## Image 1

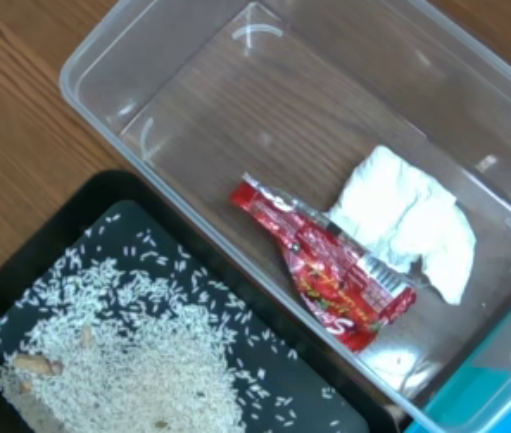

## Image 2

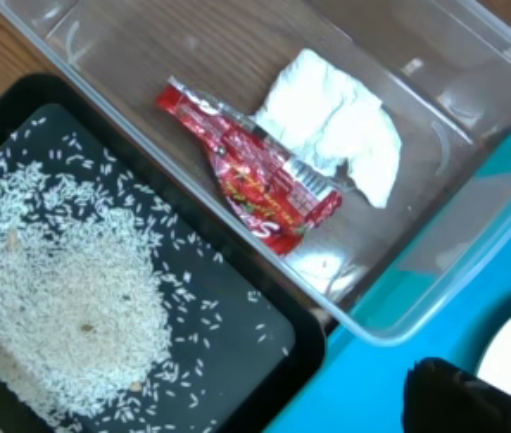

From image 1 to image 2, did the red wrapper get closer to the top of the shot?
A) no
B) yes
B)
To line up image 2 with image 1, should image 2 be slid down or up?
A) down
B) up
A)
